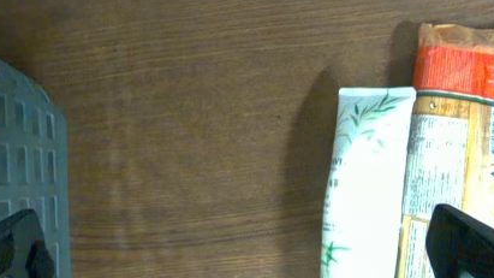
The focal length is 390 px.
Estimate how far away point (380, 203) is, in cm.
29.5
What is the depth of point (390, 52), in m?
0.361
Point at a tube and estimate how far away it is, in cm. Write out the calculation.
Location: (363, 196)
Endpoints: (326, 192), (401, 200)
Span in the image = √((401 - 326)² + (200 - 192)²) = 75 px
Physical span ≈ 5.6 cm
Distance = focal length × physical span / span in the image = 390 × 5.6 / 75 = 29.1 cm
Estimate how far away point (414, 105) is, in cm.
31.8
